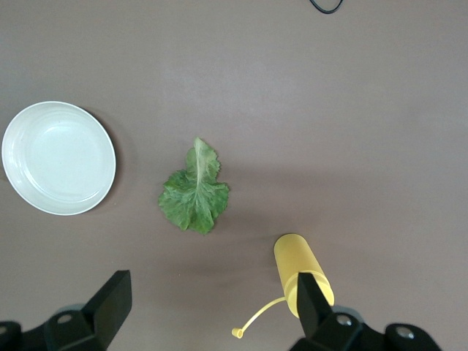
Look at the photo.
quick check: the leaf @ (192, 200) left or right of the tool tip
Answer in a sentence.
The leaf @ (192, 200) lies to the gripper's left.
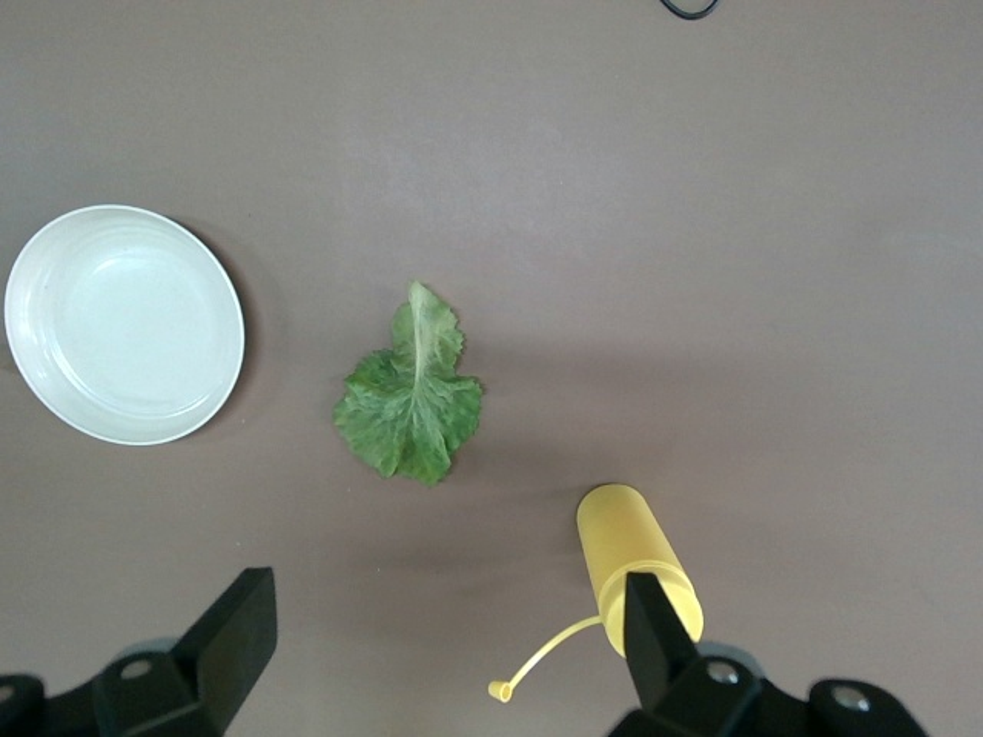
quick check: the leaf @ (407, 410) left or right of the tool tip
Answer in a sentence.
The leaf @ (407, 410) lies to the gripper's left.
